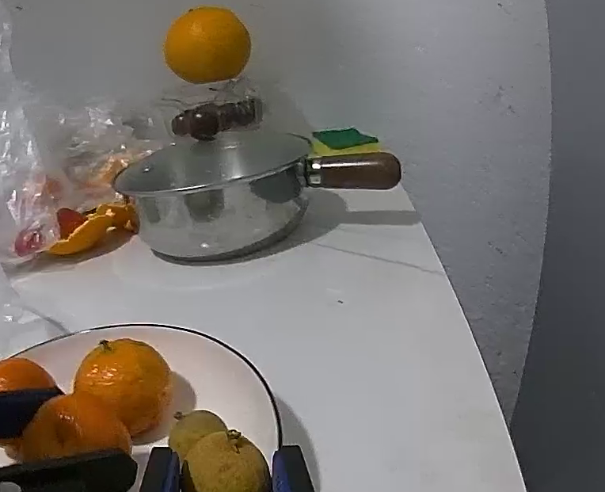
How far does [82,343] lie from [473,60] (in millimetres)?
585

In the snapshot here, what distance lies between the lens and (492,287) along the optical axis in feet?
2.40

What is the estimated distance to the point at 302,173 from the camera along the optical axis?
370mm

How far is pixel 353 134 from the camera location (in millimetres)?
615

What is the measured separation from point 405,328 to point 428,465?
0.10 m

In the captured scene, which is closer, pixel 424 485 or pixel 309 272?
pixel 424 485

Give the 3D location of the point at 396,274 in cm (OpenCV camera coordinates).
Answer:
(6.3, 1.8, 32.6)

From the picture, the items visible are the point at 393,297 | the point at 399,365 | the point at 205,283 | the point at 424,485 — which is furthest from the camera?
the point at 205,283

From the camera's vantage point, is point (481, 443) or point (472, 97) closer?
point (481, 443)

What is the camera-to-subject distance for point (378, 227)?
0.40 metres

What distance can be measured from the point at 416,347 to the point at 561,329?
0.28 metres

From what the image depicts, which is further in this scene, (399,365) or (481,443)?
(399,365)

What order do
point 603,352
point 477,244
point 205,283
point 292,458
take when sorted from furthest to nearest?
point 477,244 → point 603,352 → point 205,283 → point 292,458

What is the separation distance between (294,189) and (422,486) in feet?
0.79

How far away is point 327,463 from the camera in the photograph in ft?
0.61

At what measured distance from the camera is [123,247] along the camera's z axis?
0.42m

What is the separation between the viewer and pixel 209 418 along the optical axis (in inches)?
6.81

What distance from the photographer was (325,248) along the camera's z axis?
0.37 m

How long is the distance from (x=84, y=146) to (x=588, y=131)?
1.601 feet

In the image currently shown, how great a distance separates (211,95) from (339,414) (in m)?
0.42

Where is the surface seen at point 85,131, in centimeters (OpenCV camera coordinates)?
(-22.9, -13.2, 48.5)

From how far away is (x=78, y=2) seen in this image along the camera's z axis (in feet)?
1.87

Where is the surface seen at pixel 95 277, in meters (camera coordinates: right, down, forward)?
(-0.167, 0.023, 0.371)
